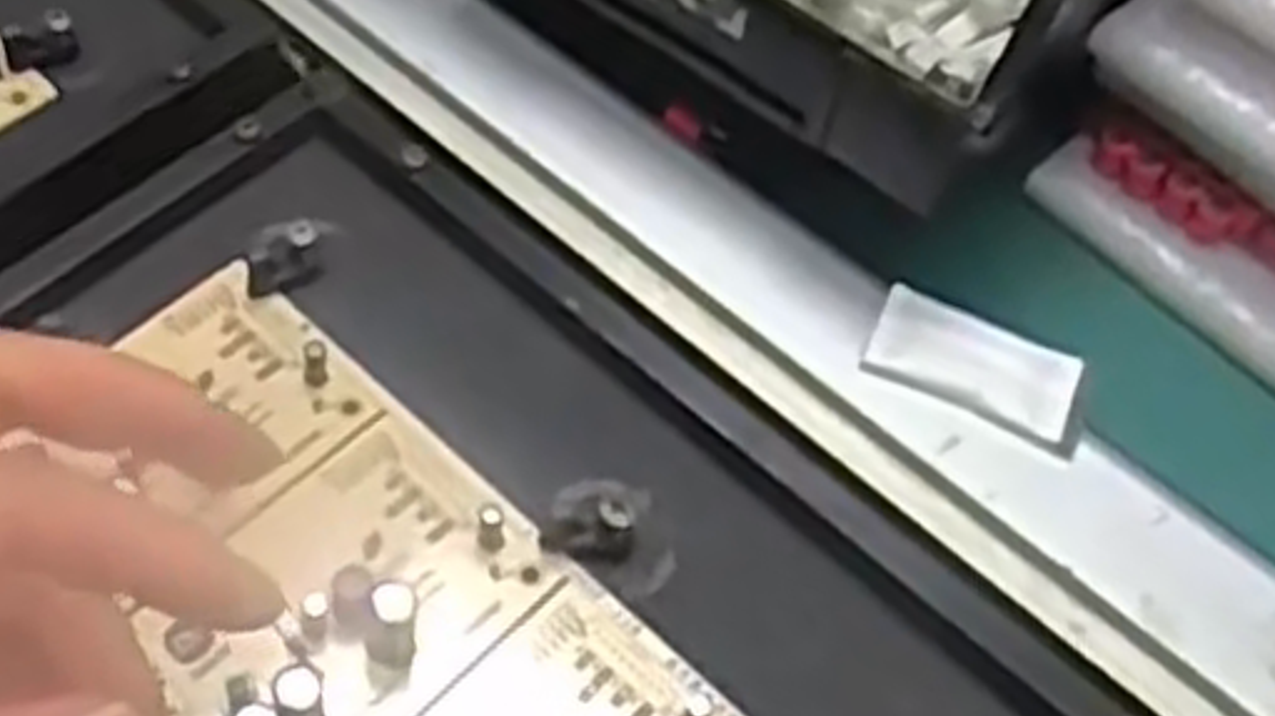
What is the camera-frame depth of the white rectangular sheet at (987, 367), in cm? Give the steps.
Edges: (875, 323), (1077, 410)
Real span across the view ≈ 5.1 cm
Span in pixels = sqrt((1077 - 875)^2 + (410 - 323)^2) = 220 px
Focal length ≈ 1650 px
Distance from the camera = focal length * real span / span in pixels = 1650 * 5.1 / 220 = 38.2 cm
